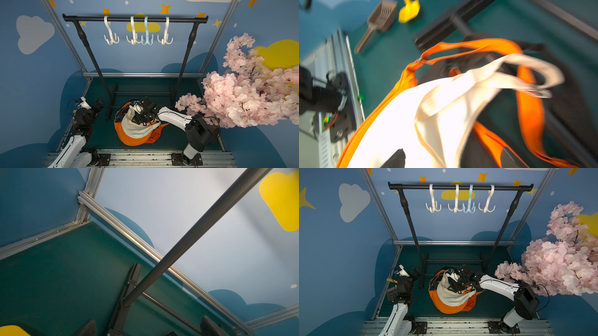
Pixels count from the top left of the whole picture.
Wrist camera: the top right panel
Input: Give me the depth of the cream strap @ 432,106.
Output: 17.3 cm
Input: how much to nudge the hand left or right for the cream strap @ 432,106
Output: Left: 3.0 cm
